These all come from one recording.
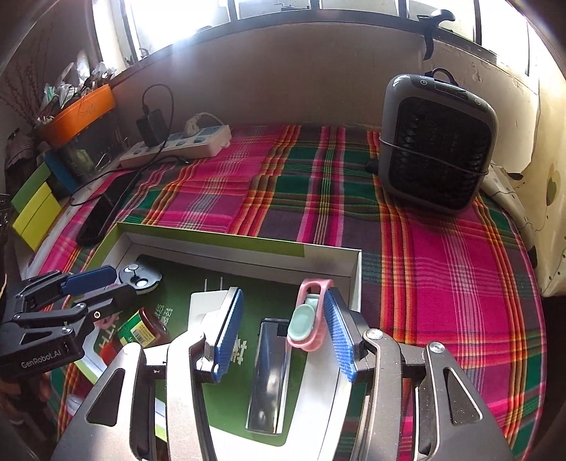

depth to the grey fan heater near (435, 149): 0.15 m.
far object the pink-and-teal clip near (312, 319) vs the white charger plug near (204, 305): The white charger plug.
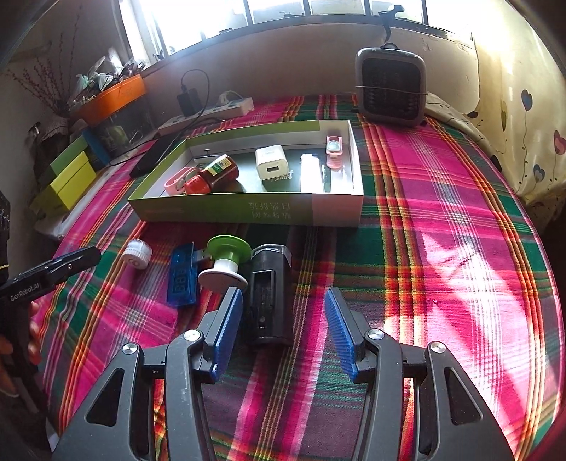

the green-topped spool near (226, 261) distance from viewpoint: 0.14 m.
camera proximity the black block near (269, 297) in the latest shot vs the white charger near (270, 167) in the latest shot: The black block.
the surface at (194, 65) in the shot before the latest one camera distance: 0.30 m.
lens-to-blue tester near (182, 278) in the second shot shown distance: 0.15 m.
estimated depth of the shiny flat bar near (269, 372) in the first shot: 0.11 m.
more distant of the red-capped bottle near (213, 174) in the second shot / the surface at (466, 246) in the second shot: The red-capped bottle near (213, 174) in the second shot.
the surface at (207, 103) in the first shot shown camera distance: 0.36 m.
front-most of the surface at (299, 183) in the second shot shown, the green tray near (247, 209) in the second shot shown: The green tray near (247, 209) in the second shot shown.
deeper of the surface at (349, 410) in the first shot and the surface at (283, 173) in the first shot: The surface at (283, 173) in the first shot.
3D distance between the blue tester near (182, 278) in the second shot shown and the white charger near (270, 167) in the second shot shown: 0.14 m.
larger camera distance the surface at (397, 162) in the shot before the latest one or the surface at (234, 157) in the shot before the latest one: The surface at (234, 157) in the shot before the latest one.
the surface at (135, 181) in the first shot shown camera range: 0.31 m.
